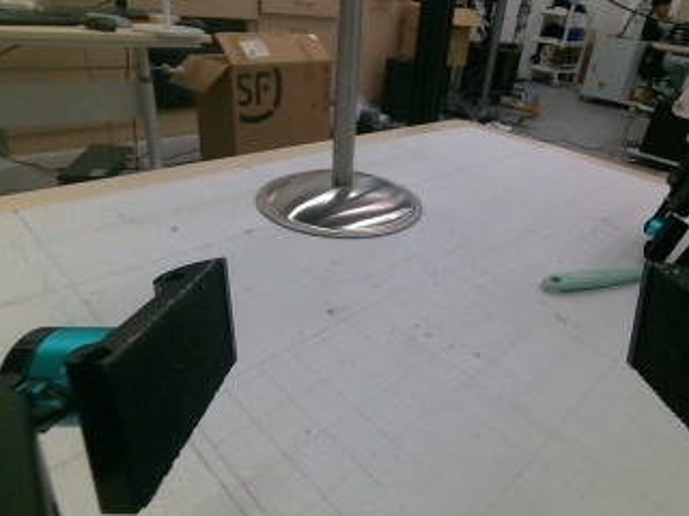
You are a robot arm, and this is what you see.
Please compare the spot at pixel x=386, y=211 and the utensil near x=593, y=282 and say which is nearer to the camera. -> the utensil near x=593, y=282
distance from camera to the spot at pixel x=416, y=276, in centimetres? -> 33.5 cm
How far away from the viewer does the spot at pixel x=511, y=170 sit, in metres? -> 0.594 m
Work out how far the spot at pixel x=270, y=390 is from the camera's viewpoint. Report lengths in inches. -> 9.0 in
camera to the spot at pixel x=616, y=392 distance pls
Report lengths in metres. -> 0.237 m
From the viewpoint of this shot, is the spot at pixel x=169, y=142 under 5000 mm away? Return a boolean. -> true
